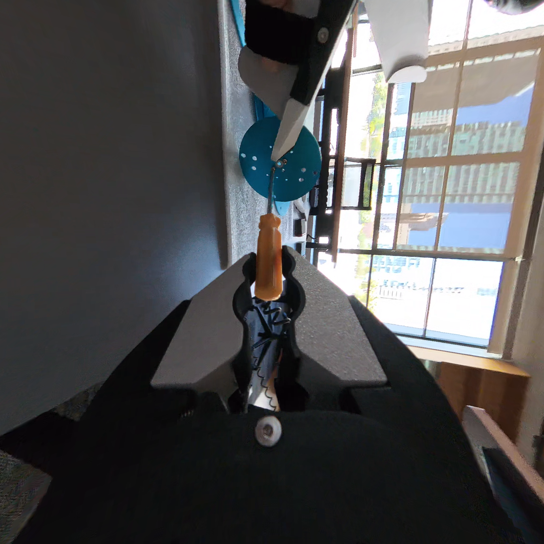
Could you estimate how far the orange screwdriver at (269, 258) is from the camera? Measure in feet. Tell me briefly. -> 0.5 feet or so.
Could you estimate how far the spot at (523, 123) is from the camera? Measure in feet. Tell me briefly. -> 8.8 feet or so.
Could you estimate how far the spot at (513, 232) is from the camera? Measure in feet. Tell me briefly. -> 9.2 feet or so.
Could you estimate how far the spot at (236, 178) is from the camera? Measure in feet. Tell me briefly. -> 0.7 feet or so.
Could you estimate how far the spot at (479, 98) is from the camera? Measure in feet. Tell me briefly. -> 9.1 feet or so.
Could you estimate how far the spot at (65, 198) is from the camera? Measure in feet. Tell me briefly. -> 0.3 feet or so.
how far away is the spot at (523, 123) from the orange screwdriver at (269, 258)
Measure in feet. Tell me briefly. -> They're about 13.9 feet apart.
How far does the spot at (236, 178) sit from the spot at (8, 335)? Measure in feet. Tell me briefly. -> I'd say 0.6 feet.
